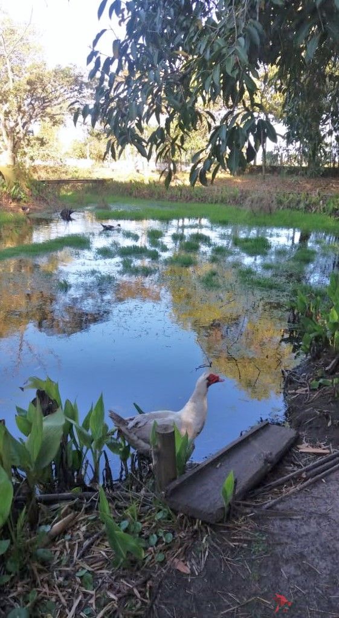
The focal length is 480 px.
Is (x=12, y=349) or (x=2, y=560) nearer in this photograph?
(x=2, y=560)

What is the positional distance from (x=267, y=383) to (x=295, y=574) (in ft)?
9.28

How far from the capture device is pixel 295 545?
2.50 m

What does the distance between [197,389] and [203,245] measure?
329 inches

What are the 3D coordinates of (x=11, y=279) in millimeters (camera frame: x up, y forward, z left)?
(513, 8477, 2760)

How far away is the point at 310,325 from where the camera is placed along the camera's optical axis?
17.6ft

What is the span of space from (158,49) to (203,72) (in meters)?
0.48

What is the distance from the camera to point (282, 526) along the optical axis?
2639mm

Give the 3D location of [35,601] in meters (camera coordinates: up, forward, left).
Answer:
(-1.36, 2.25, 0.62)

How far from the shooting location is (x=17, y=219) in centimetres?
1562

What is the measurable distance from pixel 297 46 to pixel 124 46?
43.7 inches

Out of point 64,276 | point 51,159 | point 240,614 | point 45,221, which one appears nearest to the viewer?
point 240,614

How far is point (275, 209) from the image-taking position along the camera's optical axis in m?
17.3

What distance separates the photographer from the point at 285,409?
15.0 feet

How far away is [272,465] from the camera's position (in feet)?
10.3

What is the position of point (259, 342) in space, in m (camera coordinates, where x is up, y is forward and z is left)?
(-0.42, 6.07, -1.13)

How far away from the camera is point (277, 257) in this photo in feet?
35.0

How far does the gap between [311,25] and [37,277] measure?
22.8 feet

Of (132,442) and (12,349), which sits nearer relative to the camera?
(132,442)

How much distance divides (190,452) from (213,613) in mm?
1088

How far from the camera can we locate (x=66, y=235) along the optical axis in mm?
12883

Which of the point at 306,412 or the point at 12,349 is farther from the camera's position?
the point at 12,349

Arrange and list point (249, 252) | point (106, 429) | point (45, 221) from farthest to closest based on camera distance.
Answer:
point (45, 221)
point (249, 252)
point (106, 429)
